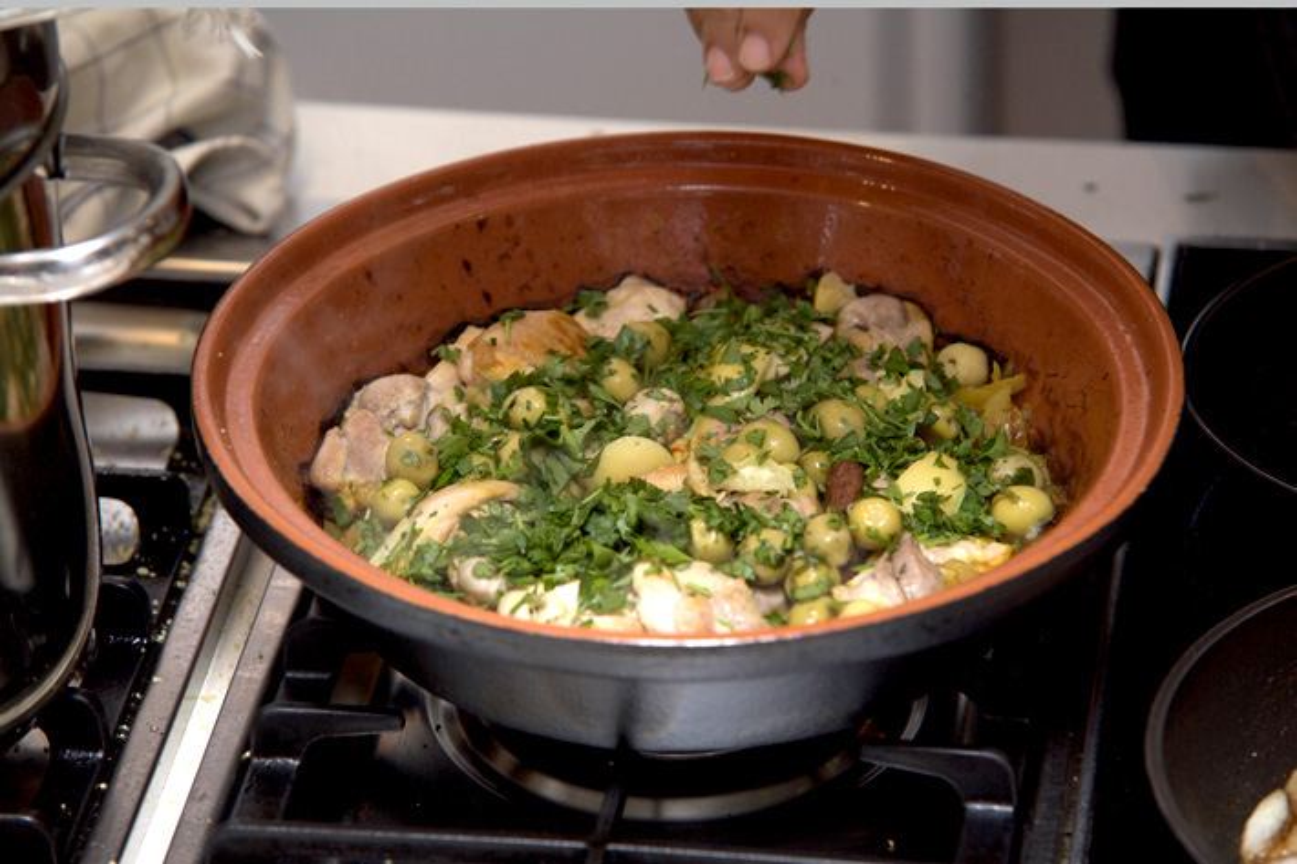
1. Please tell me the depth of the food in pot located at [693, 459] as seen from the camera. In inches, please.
Close to 34.9 in.
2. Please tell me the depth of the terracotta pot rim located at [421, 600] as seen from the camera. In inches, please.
Close to 29.6 in.
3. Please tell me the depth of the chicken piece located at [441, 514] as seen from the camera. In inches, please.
Close to 33.6 in.
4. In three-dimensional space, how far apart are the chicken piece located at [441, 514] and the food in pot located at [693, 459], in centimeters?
That's roughly 9.1 cm.
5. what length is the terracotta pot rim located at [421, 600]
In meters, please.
0.299 m or so.
